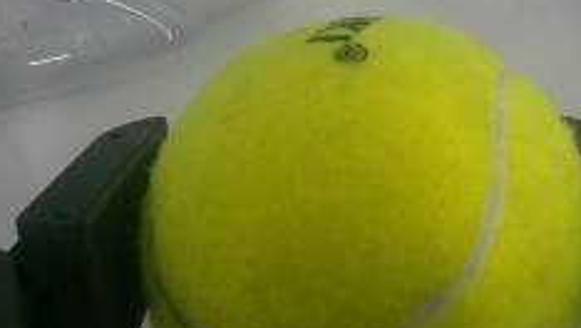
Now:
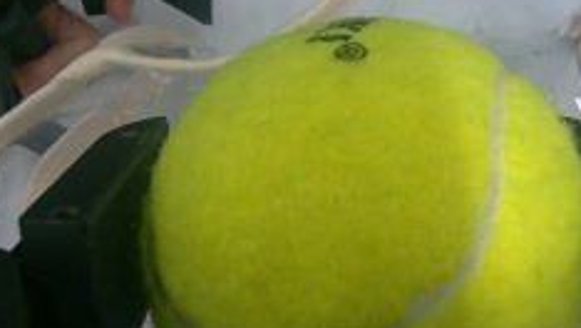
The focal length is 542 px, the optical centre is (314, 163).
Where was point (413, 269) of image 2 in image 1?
moved
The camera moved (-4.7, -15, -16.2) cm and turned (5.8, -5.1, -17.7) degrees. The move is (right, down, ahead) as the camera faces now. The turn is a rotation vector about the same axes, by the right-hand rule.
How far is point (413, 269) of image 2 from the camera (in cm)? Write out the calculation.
Match in image 1: it moved, so can't triangulate
Estimated depth ~ 6.2 cm
